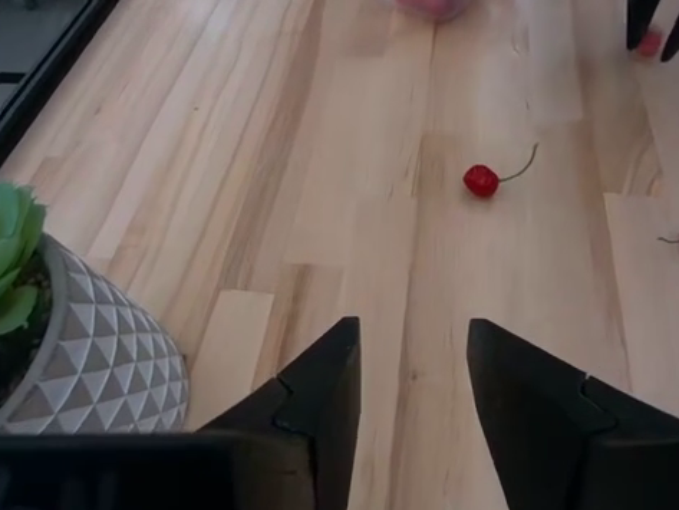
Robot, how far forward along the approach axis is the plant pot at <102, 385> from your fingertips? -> 8.3cm
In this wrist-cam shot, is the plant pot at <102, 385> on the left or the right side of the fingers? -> left
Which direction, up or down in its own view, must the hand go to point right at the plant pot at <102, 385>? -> down
